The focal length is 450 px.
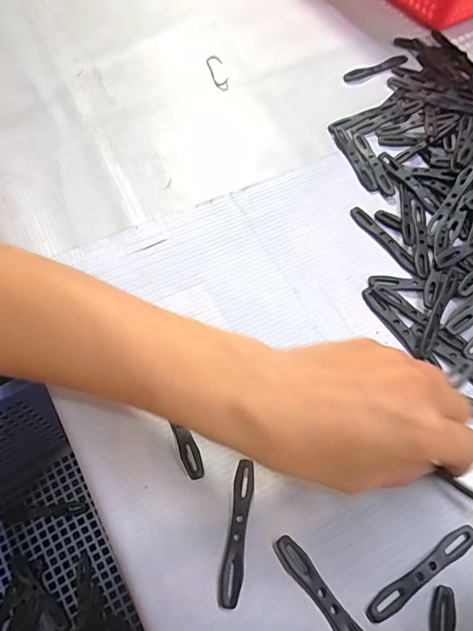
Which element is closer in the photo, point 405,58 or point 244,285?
point 244,285

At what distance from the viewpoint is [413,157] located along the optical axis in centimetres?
36.0

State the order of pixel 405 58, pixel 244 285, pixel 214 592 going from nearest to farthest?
pixel 214 592
pixel 244 285
pixel 405 58

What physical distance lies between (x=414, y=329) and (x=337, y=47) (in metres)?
0.293

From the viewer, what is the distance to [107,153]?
35.8 centimetres

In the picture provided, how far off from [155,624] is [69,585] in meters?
0.182

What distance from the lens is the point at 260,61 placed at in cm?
42.0

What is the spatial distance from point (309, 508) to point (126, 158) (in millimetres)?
283

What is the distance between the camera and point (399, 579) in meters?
0.224

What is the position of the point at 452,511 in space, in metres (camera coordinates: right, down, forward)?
(0.115, 0.104, 0.239)

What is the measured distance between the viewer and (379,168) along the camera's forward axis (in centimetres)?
35.1

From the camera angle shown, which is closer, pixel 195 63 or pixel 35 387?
pixel 35 387

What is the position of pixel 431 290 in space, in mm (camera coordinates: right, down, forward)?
(129, -17, 300)

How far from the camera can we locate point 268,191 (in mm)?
344

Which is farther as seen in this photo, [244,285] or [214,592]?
[244,285]

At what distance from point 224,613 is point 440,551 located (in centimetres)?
11.3

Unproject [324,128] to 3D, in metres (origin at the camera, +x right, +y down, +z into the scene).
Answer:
(0.074, -0.157, 0.380)

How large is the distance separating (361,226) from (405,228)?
0.099 ft

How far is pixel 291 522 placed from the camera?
0.779ft

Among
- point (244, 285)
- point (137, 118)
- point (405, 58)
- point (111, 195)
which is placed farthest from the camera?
point (405, 58)

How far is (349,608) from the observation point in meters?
0.219

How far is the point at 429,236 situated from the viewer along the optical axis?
0.321 m

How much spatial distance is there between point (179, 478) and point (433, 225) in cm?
24.6
